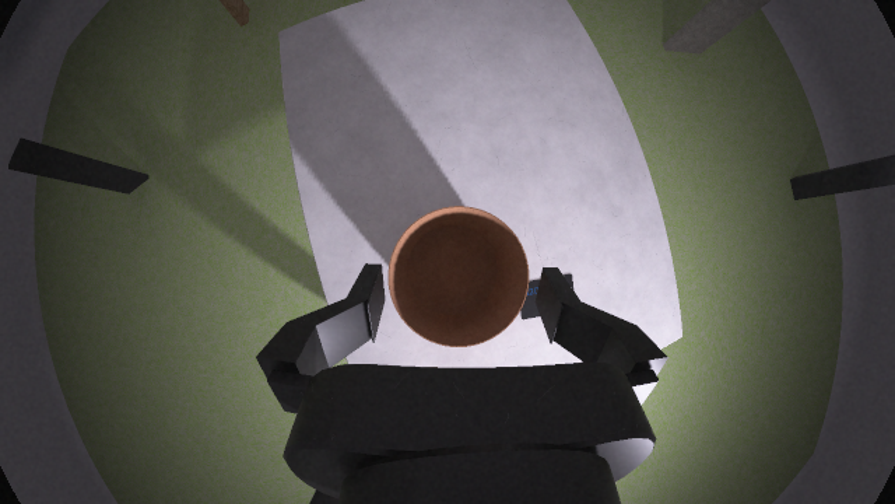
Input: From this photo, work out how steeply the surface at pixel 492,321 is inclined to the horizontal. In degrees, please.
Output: 89°
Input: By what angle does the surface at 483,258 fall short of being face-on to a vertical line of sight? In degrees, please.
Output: 0°
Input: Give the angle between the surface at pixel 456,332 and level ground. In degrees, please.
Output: 89°
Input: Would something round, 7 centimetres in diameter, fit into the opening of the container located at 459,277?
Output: Yes
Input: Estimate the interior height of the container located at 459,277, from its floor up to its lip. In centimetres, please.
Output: 14 centimetres
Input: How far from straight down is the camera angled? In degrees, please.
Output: 2°
